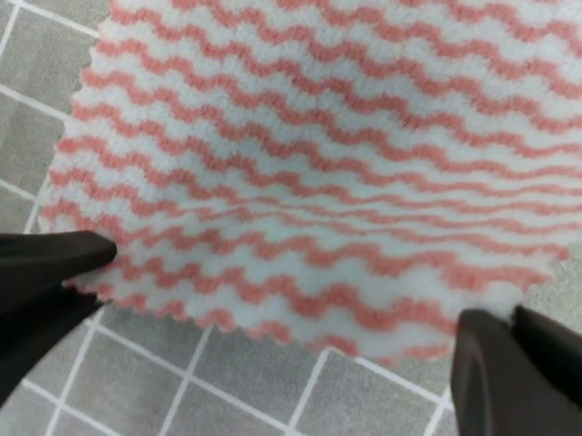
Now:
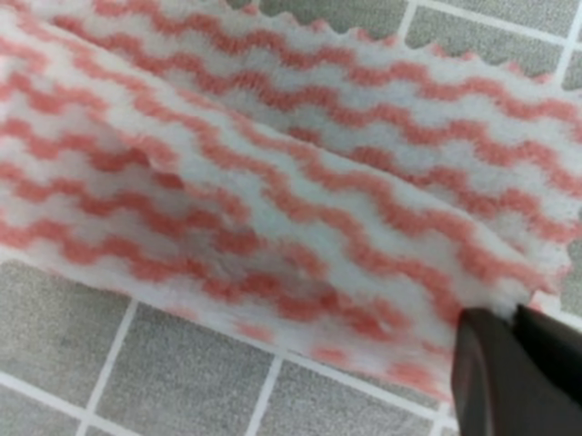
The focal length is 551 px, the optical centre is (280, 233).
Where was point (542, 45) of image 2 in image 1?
out of view
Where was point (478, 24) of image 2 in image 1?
out of view
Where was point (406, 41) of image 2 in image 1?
out of view
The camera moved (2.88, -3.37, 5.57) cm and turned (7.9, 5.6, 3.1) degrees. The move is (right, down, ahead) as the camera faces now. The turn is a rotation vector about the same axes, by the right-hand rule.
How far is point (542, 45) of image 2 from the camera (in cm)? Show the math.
In image 1: out of view, so can't triangulate
Estimated depth: about 16.9 cm
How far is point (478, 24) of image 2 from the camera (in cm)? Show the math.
In image 1: out of view, so can't triangulate
Estimated depth: about 17.2 cm
